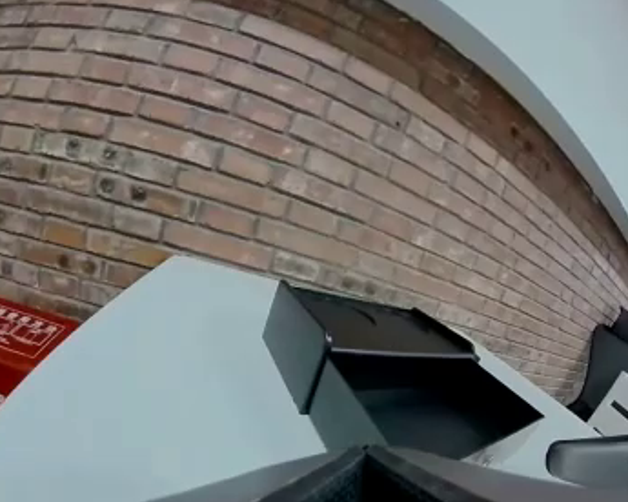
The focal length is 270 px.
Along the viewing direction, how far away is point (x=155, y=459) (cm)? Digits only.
13.4
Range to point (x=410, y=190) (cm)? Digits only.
64.4
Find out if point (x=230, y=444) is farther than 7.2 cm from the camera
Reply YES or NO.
YES
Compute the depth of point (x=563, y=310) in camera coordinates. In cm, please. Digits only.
84.9
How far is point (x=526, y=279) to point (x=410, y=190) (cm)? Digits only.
55.9
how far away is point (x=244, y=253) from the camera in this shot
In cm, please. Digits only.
60.0
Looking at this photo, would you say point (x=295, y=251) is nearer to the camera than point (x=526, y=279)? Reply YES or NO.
YES
